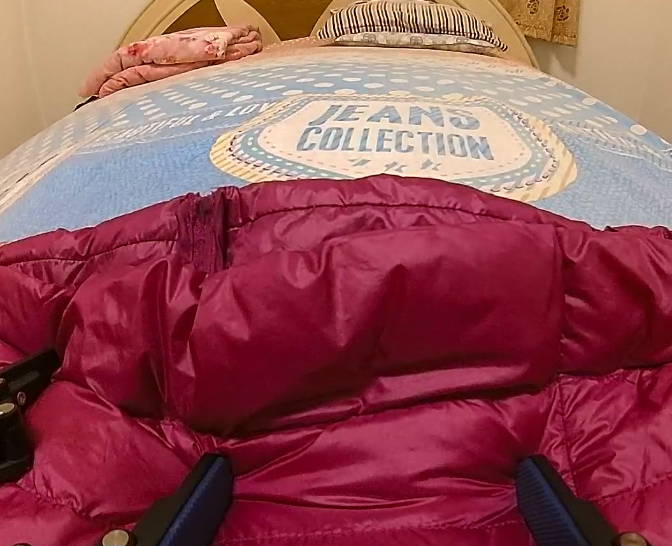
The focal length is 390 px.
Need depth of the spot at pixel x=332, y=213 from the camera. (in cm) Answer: Approximately 13.3 centimeters.
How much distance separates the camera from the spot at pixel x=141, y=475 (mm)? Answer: About 94 millimeters.
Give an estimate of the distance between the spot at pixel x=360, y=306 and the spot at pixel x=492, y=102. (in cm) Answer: roughly 48.5 centimeters
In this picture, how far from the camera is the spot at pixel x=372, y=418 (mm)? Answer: The depth is 101 millimeters.
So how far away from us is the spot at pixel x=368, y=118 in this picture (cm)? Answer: I'd say 38.4 centimeters.
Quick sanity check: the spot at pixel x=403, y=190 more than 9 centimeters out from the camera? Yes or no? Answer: Yes.
